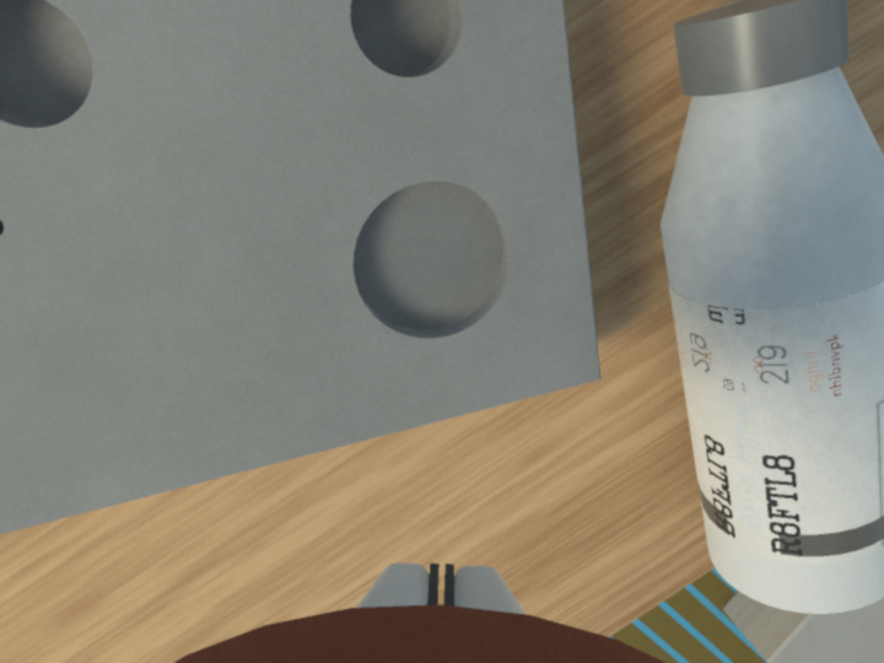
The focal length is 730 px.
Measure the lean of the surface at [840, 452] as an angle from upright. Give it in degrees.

80

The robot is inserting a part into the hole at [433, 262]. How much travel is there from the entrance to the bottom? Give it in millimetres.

6

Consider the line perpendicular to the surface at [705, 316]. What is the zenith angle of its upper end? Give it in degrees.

72

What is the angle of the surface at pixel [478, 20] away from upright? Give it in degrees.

90

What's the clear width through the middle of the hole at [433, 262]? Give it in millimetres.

32

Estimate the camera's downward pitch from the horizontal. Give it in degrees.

67

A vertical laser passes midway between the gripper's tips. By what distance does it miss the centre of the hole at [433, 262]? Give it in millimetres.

37

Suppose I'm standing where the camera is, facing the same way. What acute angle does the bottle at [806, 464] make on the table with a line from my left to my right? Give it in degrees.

75

